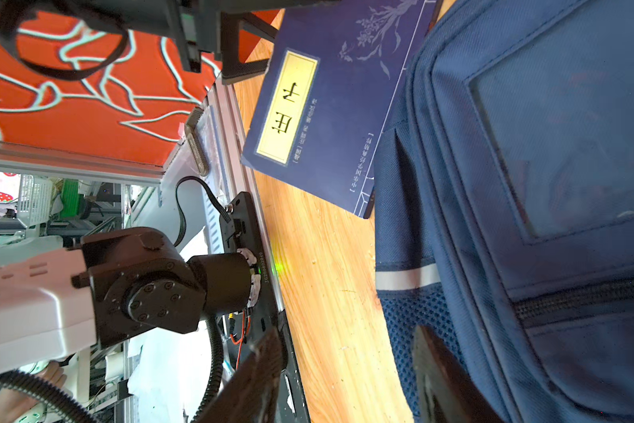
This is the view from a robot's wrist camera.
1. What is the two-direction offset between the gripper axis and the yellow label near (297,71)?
Move the gripper 4.1 centimetres to the left and 6.6 centimetres up.
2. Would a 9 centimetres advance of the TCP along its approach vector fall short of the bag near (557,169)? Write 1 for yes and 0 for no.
0
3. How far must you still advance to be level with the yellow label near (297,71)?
Looks like 19.3 centimetres.
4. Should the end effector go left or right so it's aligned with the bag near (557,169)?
Right, no doubt.
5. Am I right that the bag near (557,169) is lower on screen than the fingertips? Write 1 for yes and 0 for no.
0.
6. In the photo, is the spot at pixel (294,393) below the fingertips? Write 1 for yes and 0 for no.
1.
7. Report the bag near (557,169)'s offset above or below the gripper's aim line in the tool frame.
The up/down move of the end effector in its own frame that lines it up with the bag near (557,169) is 4.1 centimetres up.
